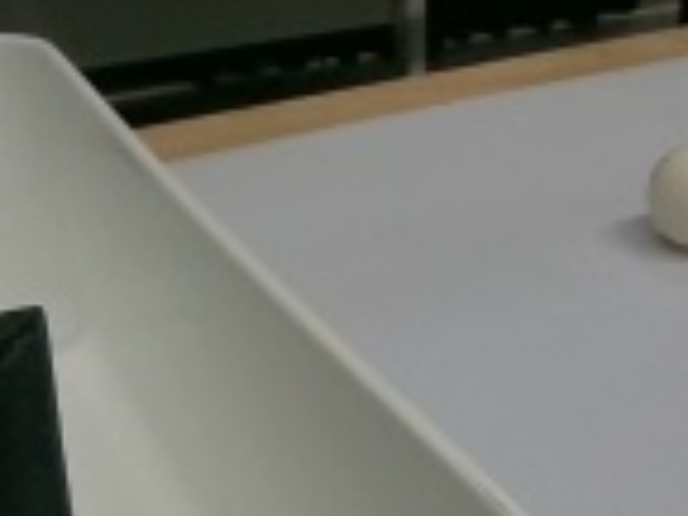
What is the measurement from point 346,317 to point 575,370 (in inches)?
3.26

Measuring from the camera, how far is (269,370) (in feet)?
0.639

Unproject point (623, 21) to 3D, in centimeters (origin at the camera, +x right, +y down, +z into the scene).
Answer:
(74.9, -63.1, 273.4)

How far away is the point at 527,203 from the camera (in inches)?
17.26

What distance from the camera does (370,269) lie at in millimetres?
392

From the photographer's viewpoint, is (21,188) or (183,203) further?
(21,188)

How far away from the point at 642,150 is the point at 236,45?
1.773 metres

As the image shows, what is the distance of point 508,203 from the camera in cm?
43.9

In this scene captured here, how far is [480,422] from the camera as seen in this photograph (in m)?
0.306

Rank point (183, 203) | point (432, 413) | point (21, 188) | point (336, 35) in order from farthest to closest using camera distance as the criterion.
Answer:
point (336, 35)
point (21, 188)
point (432, 413)
point (183, 203)

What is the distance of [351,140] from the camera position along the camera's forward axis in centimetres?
50.8

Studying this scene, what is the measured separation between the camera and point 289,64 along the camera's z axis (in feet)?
7.557

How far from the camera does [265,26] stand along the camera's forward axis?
81.89 inches

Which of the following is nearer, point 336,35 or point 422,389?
point 422,389

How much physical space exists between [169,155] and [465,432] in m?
0.291

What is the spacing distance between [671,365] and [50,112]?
0.205 m

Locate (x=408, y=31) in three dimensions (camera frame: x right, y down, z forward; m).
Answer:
(0.130, -0.432, 2.014)

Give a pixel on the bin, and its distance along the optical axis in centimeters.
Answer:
(255, 437), 21.1 centimeters
